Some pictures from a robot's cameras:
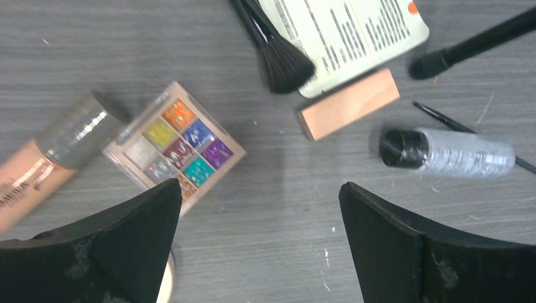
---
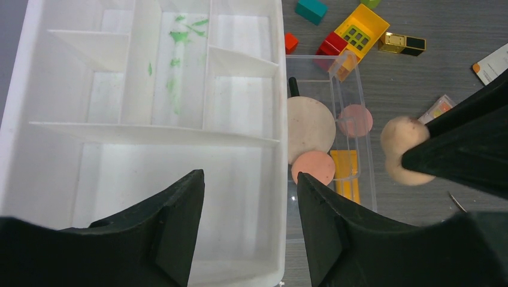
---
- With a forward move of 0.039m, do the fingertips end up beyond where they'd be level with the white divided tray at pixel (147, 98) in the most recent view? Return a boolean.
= False
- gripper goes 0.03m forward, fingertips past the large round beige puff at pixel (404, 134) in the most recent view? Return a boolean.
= False
